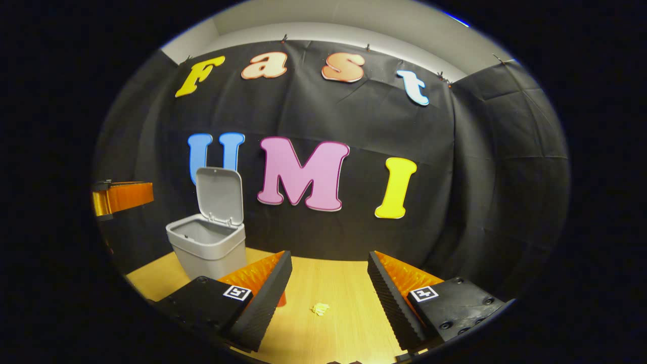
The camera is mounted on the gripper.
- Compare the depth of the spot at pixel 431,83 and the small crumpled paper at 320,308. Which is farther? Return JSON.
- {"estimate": "spot at pixel 431,83"}
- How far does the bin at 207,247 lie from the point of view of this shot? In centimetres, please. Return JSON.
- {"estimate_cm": 27.9}
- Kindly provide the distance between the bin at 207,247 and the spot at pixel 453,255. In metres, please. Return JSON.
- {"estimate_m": 0.998}
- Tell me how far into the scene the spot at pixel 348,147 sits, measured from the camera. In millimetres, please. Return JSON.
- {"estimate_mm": 606}
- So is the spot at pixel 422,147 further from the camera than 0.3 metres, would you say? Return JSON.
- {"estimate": true}
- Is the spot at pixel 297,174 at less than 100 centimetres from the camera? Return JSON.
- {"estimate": true}
